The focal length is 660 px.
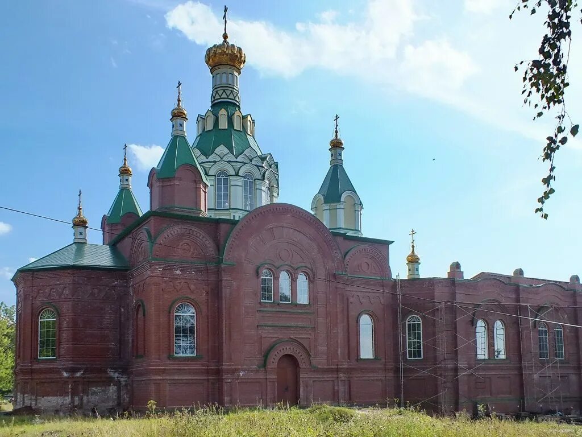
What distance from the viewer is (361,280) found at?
84.8 feet

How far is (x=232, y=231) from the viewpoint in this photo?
891 inches

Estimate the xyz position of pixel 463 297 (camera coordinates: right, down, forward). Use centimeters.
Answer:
(701, 320, 2686)

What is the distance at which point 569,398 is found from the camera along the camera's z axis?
95.9ft

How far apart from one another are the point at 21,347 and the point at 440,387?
15.6 meters

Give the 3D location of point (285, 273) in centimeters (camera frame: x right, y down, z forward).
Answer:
(-22, 200, 2386)

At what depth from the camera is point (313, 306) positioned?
24.1 metres

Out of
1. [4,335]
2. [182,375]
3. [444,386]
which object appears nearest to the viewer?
[182,375]

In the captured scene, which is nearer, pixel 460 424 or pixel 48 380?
pixel 460 424

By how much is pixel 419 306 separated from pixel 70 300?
1341 cm

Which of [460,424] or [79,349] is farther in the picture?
[79,349]

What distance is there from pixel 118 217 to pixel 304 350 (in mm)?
11792

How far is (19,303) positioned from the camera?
25.2 meters

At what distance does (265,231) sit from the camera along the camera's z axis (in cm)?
2356

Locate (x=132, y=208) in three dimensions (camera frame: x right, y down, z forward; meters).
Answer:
(-7.37, -0.46, 30.64)

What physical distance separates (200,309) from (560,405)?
16.8m

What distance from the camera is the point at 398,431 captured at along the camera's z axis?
1232 cm

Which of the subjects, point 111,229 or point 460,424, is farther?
point 111,229

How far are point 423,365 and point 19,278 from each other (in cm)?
1575

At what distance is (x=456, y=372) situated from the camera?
84.0ft

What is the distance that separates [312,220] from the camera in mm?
24719

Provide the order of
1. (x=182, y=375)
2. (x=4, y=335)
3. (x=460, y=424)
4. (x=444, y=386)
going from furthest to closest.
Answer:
(x=4, y=335) > (x=444, y=386) > (x=182, y=375) > (x=460, y=424)

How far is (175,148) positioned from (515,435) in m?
15.8
